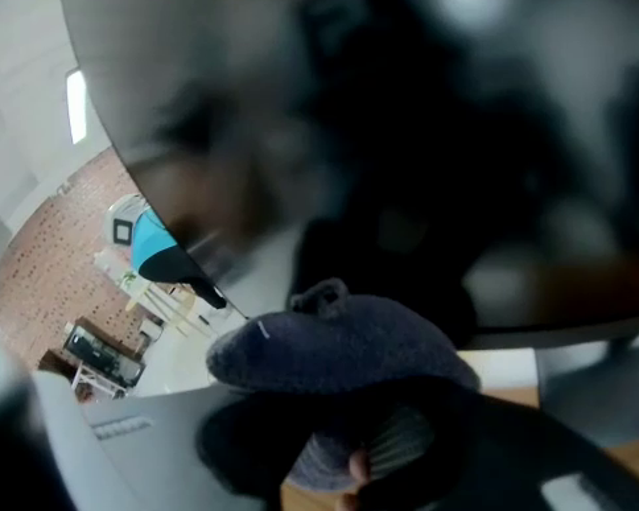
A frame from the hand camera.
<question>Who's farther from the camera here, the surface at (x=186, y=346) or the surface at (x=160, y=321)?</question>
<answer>the surface at (x=160, y=321)</answer>
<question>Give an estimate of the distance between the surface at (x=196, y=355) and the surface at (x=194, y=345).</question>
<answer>approximately 0.18 metres</answer>
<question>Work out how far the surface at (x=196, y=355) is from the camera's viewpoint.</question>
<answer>approximately 1.67 metres</answer>
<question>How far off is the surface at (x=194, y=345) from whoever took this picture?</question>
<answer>approximately 1.81 metres</answer>
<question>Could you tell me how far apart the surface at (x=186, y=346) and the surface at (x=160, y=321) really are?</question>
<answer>approximately 1.39 metres</answer>
